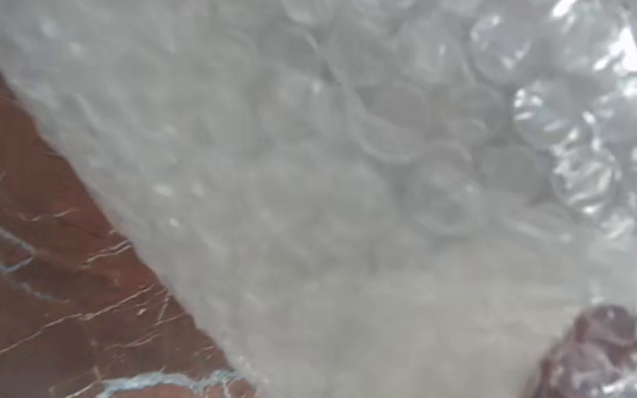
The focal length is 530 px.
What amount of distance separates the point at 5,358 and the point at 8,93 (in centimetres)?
6.6

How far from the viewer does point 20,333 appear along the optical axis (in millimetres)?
151

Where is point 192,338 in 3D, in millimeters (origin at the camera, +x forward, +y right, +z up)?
(161, -36, -39)

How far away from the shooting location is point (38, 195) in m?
0.153

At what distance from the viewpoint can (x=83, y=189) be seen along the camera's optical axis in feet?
0.511

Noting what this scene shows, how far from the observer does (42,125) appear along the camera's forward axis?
154 mm

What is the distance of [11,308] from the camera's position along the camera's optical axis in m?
0.151

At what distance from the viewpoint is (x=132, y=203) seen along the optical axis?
6.27 inches

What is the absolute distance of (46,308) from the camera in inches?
6.00

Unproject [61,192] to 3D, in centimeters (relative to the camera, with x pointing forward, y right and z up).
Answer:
(15.4, -6.9, 0.1)

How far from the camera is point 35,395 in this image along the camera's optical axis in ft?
0.496

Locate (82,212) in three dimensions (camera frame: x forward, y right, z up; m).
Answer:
(0.156, -0.064, -0.004)

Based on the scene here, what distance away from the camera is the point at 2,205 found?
151mm
